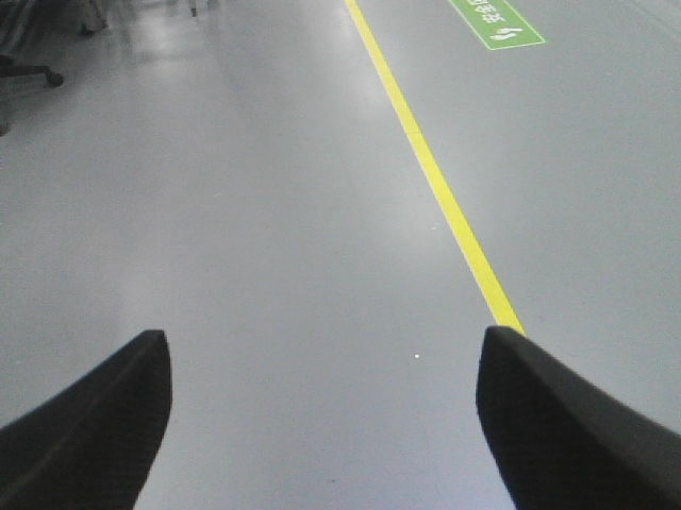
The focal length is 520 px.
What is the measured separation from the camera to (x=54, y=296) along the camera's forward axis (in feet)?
4.792

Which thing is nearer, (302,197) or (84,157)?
(302,197)

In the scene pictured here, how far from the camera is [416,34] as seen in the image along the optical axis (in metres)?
2.262

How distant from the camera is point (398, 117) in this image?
154.4 cm

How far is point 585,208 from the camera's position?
4.069 ft

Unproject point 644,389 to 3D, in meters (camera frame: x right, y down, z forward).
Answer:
(0.588, 0.293, 0.985)

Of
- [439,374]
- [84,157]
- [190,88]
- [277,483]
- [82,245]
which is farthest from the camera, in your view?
[190,88]

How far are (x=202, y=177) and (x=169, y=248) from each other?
0.332 m

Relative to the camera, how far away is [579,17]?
2459mm

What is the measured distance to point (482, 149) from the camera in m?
1.423

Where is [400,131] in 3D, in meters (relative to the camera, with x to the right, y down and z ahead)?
(0.205, -0.288, 1.494)

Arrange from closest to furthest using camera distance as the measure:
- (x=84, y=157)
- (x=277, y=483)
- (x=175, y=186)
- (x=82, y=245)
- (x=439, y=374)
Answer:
(x=277, y=483) → (x=439, y=374) → (x=82, y=245) → (x=175, y=186) → (x=84, y=157)

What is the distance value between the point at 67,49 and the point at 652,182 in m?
2.577

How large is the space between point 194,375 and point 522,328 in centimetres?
74.7

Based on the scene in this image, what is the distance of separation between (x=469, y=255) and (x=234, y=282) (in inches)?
25.50

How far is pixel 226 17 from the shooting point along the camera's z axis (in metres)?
2.759

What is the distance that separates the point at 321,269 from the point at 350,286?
10.3 cm

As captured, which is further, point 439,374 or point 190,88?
point 190,88

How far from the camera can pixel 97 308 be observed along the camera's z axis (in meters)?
1.418

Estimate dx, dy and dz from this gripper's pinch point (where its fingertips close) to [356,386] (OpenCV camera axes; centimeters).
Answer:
(6.5, 32.4, 108.7)

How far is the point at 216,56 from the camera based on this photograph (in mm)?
2449

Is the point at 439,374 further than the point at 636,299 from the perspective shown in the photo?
Yes

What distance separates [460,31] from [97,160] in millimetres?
1384

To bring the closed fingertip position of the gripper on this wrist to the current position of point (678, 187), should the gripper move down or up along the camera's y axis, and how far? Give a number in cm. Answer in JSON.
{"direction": "up", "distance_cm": 3.5}

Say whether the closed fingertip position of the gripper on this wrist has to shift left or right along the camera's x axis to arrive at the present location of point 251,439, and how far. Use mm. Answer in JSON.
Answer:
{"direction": "left", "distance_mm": 165}

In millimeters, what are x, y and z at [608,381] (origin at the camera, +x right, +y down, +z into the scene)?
(525, 282, 994)

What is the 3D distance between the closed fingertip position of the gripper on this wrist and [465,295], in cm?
101.2
